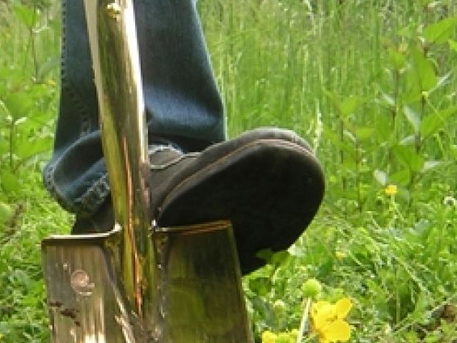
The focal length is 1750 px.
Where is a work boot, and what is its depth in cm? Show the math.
Location: (234, 192)
Edge pixels: (78, 219), (323, 182)
Apparent span = √((323 − 78)² + (219 − 182)²) = 248 px
Real span ≈ 21.5 cm
Distance = focal length × real span / apparent span = 1750 × 21.5 / 248 = 151.7 cm
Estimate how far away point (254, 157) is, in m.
1.473
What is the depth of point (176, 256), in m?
1.515
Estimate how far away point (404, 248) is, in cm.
178.7
